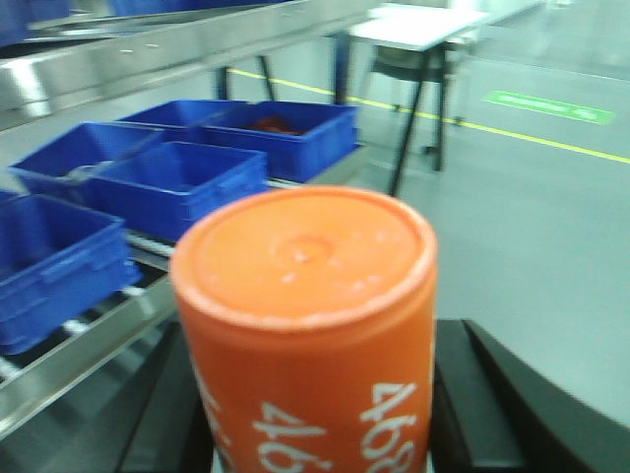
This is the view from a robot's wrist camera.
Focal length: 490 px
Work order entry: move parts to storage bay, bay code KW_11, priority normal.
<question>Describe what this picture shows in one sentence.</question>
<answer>An orange cylindrical object with pale printed digits is held close to the camera between dark gripper fingers, with blue bins on a metal-framed line and a pale floor with a yellow stripe behind it.</answer>
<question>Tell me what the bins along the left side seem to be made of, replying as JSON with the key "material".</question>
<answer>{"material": "plastic"}</answer>
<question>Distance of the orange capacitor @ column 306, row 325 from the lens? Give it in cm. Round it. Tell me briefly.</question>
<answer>7 cm from the camera.</answer>
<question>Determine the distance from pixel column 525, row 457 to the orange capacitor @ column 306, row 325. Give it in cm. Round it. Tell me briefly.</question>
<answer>approx 7 cm</answer>
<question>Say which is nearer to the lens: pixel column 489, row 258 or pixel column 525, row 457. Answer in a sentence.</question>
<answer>I'd say pixel column 525, row 457.</answer>
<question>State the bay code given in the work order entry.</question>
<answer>The bay code is KW_11.</answer>
